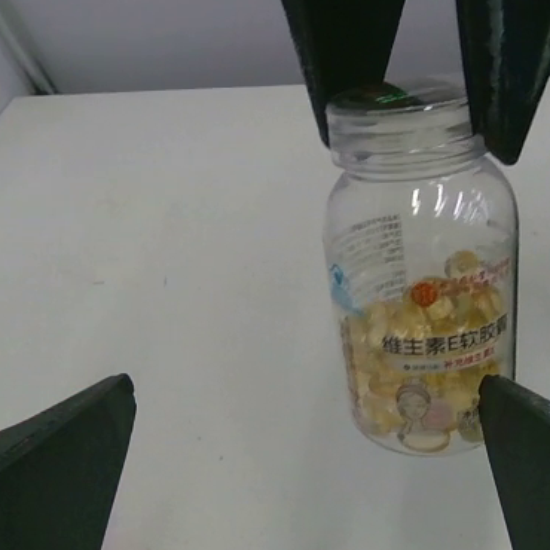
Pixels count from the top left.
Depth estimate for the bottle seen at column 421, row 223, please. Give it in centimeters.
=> 13.4 centimeters
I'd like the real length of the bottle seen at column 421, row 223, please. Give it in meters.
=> 0.095 meters
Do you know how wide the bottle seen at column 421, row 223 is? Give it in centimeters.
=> 4.6 centimeters
